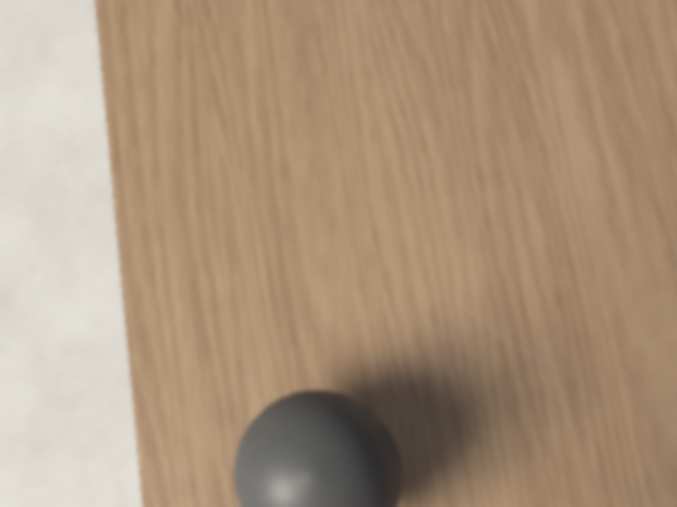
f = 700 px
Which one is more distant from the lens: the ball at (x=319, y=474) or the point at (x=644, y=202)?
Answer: the point at (x=644, y=202)
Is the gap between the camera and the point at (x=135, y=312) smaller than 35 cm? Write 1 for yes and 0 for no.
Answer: 1
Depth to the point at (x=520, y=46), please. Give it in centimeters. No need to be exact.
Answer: 31 cm
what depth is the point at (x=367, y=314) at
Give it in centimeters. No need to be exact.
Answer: 27 cm
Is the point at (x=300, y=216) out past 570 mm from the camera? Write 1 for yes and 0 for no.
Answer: 0
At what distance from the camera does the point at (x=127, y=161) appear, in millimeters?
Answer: 294 mm
